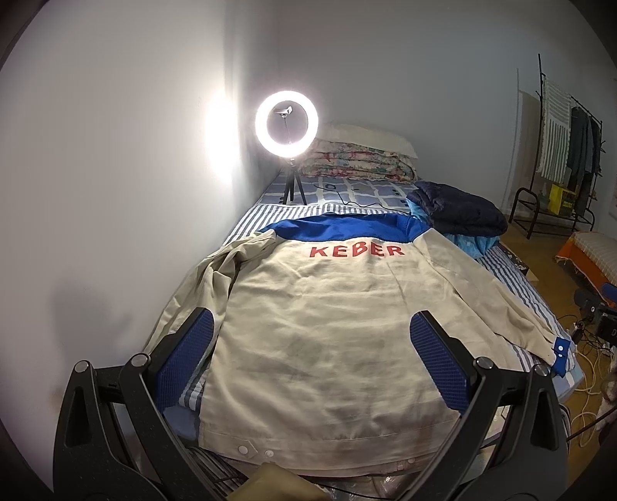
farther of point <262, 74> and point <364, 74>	point <364, 74>
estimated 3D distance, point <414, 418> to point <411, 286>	326 millimeters
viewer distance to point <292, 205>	1020 millimeters
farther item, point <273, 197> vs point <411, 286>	point <273, 197>
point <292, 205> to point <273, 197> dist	163 millimeters
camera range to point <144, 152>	356 millimeters
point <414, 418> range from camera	257 millimeters
